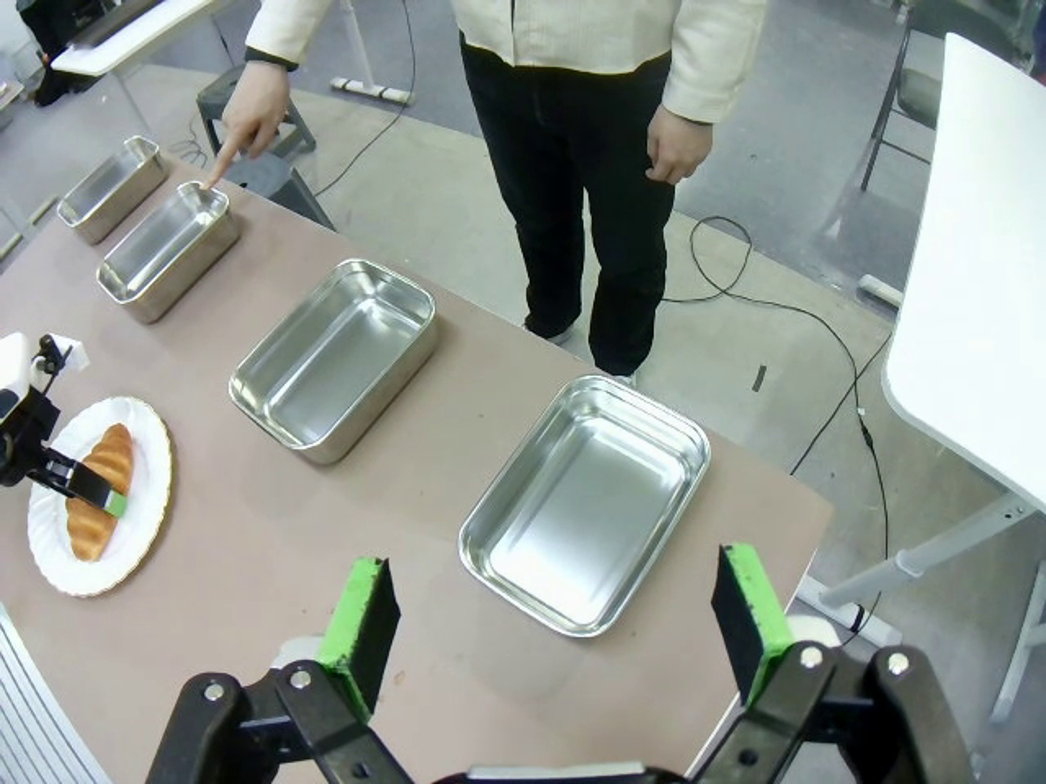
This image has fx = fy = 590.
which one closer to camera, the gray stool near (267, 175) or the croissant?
Going with the croissant.
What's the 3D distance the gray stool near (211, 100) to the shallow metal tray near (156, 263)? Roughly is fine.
It comes to 58 in.
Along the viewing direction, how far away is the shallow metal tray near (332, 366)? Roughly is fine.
22 in or so.
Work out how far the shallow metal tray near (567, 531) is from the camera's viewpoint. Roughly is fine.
Close to 18 in.
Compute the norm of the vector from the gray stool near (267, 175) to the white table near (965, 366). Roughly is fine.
approx 63 in
